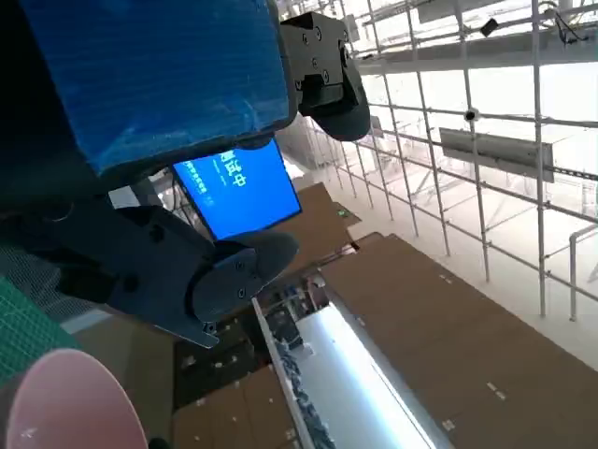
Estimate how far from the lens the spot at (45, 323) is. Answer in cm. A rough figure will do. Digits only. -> 47
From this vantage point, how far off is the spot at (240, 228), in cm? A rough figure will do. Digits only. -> 138
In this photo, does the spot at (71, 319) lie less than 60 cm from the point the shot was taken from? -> no
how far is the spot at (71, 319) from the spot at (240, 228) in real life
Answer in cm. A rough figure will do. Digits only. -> 63
